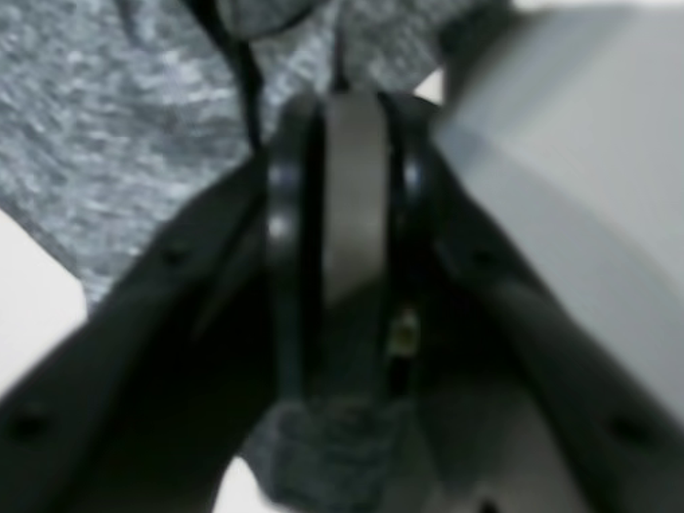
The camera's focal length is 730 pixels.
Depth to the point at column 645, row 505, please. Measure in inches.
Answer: 2.3 in
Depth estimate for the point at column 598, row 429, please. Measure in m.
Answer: 0.064 m
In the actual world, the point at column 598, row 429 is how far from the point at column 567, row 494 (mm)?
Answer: 6 mm
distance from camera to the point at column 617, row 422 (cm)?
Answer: 6.5 cm
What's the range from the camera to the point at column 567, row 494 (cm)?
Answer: 6.2 cm
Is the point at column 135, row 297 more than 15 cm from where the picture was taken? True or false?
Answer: False
